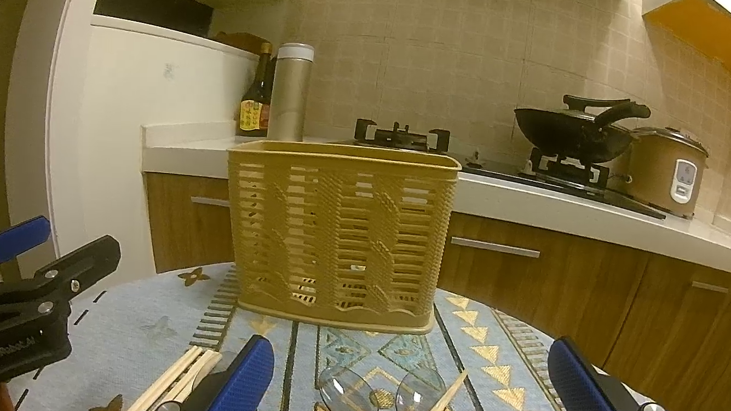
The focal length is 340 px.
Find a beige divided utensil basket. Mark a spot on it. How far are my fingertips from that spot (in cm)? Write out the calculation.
Where the fingertips would meet: pixel (415, 342), depth ≈ 12.9 cm
Beige divided utensil basket: pixel (339, 232), depth ≈ 25.2 cm
Ahead = object depth - fingertip depth = 25.2 - 12.9 = 12.3 cm
Right of the fingertips ≈ -5.6 cm
Down from the fingertips ≈ -4.9 cm
Distance = sqrt(ahead^2 + right^2 + down^2) = sqrt(12.3^2 + (-5.6)^2 + (-4.9)^2) = 14.4 cm
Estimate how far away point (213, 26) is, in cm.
89.8
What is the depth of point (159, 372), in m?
0.187
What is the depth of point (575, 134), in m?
0.644
